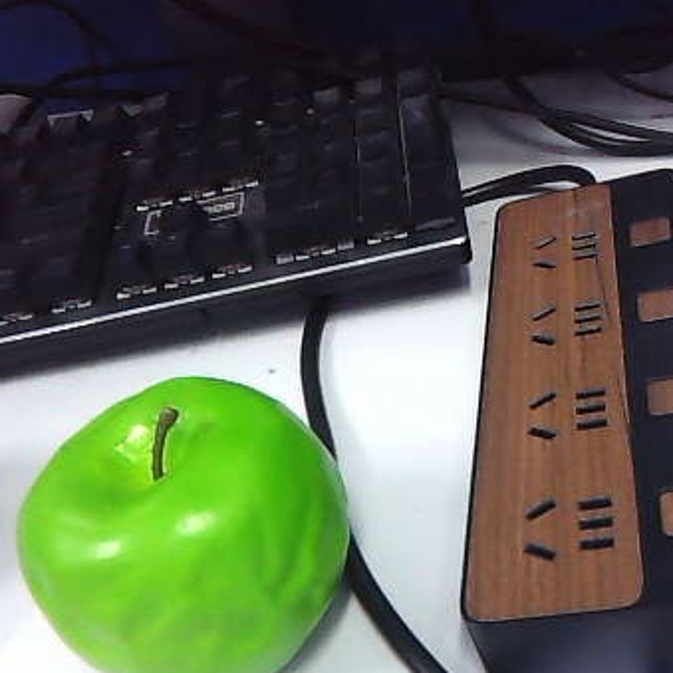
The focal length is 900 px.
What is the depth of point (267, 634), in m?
0.221
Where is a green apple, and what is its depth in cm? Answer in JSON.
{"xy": [185, 527], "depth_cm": 20.6}
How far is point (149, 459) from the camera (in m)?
0.229
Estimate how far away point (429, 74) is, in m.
0.400
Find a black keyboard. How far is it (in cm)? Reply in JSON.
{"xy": [106, 229], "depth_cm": 37.3}
